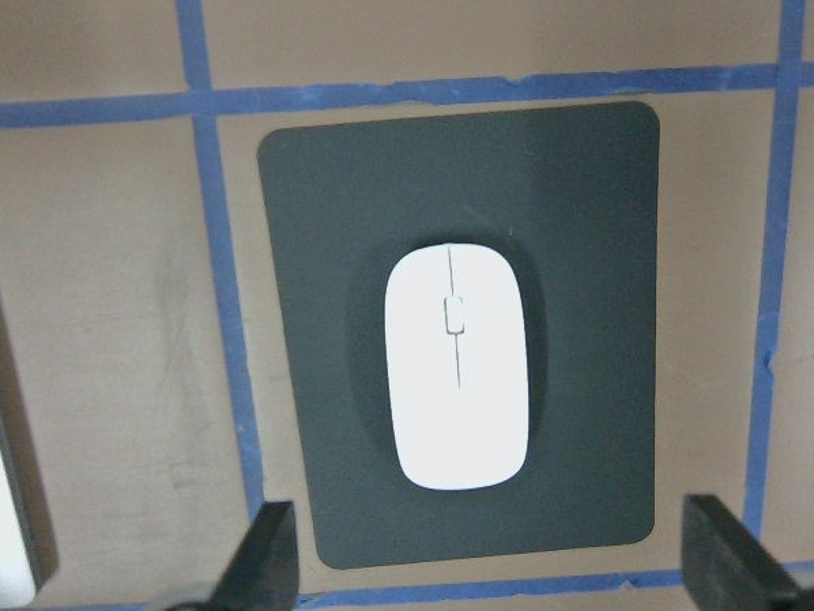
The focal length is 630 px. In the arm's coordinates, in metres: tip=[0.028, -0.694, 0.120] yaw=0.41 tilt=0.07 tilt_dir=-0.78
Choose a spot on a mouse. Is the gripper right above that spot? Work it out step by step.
Mouse: at (455, 335)
Going straight down, the gripper lands at: (460, 380)
Offset right in the picture ≈ -0.001 m
Offset up in the picture ≈ 0.019 m
Picture right, in the arm's axes = (cos(yaw), sin(yaw)) = (cos(0.41), sin(0.41)) = (0.917, 0.399)
Picture up, in the arm's axes = (-sin(yaw), cos(yaw)) = (-0.399, 0.917)
Move = offset right × picture right + offset up × picture up = -0.001 × (0.917, 0.399) + 0.019 × (-0.399, 0.917) = (-0.008, 0.017) m
New position = tip + move = (0.028, -0.694) + (-0.008, 0.017) = (0.020, -0.677) m
Distance to move = √((-0.008)² + 0.017²) = 0.019 m
Lined up (within 0.02 m)? 0.019 < 0.02, so yes
